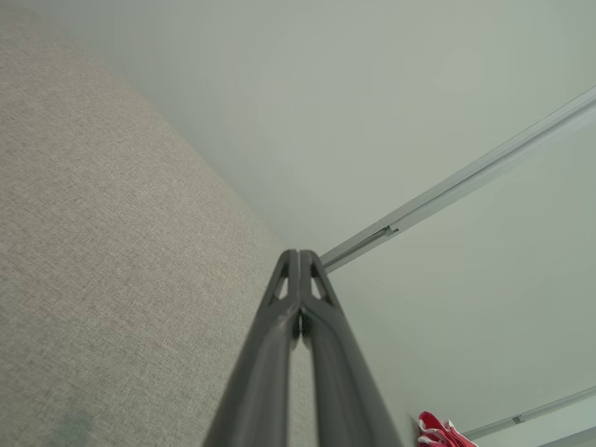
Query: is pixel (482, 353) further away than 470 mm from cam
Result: Yes
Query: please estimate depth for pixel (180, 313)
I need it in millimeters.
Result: 219 mm
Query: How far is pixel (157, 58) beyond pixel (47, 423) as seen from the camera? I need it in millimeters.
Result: 482 mm
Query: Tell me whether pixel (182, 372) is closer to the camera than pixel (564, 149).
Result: Yes
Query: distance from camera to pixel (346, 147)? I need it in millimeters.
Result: 686 mm
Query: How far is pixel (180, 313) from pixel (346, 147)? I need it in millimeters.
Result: 556 mm
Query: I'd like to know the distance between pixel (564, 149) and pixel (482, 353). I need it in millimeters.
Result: 658 mm
